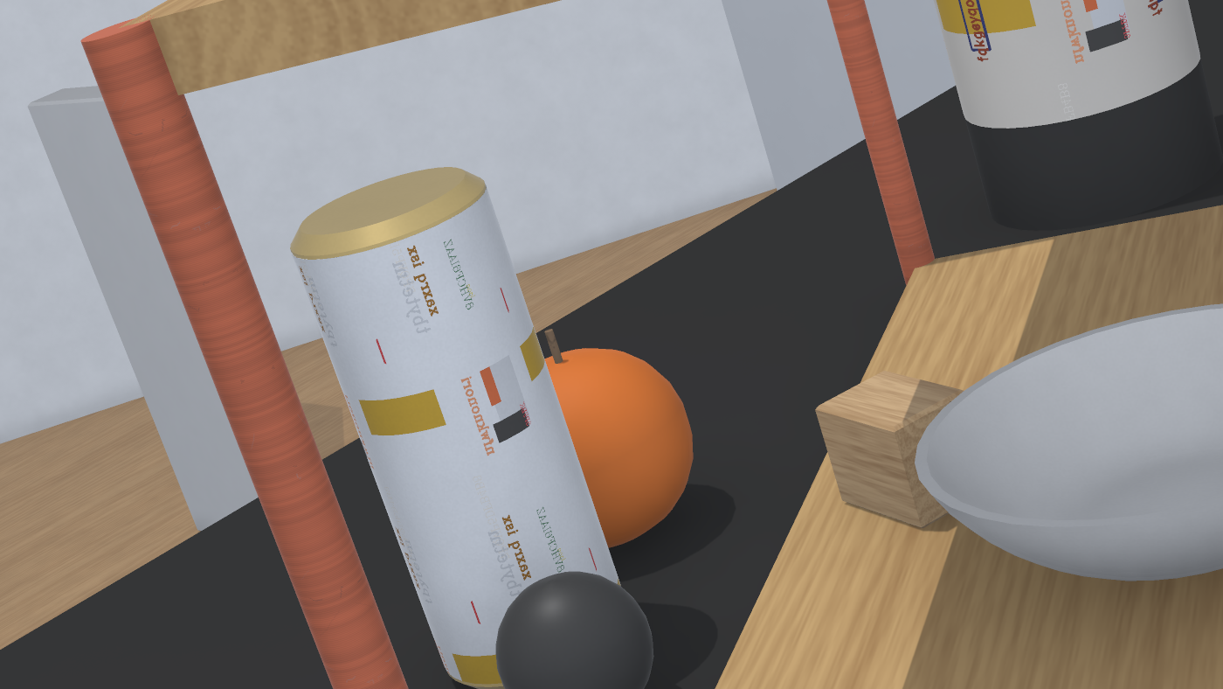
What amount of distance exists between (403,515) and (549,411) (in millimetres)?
47

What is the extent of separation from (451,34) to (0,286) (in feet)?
3.04

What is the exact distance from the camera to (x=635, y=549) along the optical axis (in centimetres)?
66.2

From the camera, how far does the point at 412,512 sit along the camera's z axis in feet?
1.91

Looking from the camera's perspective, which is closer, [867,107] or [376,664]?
[376,664]

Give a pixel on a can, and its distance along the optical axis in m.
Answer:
[450, 402], 0.568 m

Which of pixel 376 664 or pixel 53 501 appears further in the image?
pixel 53 501

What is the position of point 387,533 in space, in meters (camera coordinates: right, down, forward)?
(-0.073, 0.062, 0.734)

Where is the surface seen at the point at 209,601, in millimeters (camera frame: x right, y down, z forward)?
(-130, 83, 726)

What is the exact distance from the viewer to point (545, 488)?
584 mm

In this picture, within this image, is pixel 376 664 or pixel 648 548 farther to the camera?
pixel 648 548

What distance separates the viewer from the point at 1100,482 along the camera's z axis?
0.57 metres

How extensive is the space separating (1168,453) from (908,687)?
0.359 ft

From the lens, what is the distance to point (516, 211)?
4082mm

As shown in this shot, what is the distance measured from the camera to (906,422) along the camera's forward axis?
0.58m

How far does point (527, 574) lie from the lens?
23.01 inches

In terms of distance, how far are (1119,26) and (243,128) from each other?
3.32 metres

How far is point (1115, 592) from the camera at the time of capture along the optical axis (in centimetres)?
52.4
